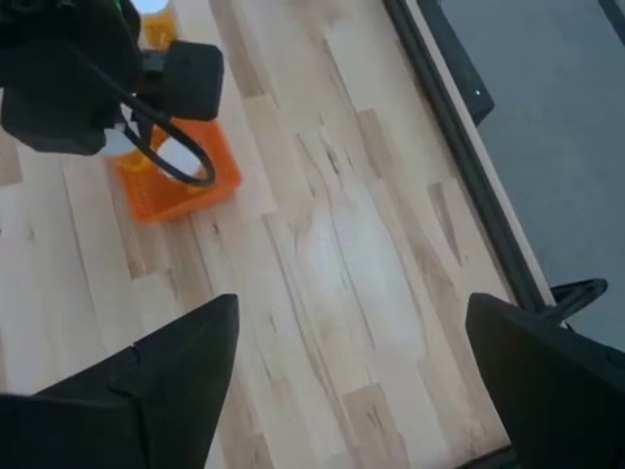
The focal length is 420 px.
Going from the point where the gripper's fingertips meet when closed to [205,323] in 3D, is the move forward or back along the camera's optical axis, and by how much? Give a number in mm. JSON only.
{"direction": "back", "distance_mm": 25}

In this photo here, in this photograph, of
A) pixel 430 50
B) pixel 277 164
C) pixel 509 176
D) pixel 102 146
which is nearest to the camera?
pixel 102 146

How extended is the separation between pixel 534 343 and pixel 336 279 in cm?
39.6

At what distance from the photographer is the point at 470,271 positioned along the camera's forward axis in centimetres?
48.7

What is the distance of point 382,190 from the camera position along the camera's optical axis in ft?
1.65

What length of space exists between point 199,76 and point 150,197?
0.21 metres

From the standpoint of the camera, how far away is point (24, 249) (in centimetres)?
45.3

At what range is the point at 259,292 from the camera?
0.46 m

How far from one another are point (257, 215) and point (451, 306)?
9.53 inches

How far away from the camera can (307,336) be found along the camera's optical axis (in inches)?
17.89

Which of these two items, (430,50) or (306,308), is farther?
(430,50)

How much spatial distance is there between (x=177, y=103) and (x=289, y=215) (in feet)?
0.70

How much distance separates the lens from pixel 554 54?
158.9 centimetres

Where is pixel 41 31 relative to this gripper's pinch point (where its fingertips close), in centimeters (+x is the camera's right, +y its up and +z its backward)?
(-12.6, 10.6, -7.0)

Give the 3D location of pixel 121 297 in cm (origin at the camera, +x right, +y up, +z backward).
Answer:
(-20.3, -6.7, -44.9)

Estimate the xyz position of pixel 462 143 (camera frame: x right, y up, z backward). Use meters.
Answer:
(0.184, 0.110, -0.516)

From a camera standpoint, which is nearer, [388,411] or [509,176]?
[388,411]

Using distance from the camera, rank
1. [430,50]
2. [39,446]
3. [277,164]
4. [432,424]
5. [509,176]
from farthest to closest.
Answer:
[509,176] → [430,50] → [277,164] → [432,424] → [39,446]

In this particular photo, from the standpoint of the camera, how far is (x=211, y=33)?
0.54m

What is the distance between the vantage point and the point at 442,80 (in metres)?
0.53

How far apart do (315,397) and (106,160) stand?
13.93 inches

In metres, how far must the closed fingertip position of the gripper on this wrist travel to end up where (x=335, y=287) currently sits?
0.36

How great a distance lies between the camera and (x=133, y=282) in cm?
45.4

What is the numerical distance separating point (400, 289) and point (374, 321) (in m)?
0.05

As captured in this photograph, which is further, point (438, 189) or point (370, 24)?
point (370, 24)

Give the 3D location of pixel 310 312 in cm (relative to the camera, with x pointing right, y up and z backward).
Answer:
(-0.2, -8.4, -46.1)

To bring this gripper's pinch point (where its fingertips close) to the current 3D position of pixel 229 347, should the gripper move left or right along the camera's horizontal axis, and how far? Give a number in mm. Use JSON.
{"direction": "left", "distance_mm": 30}
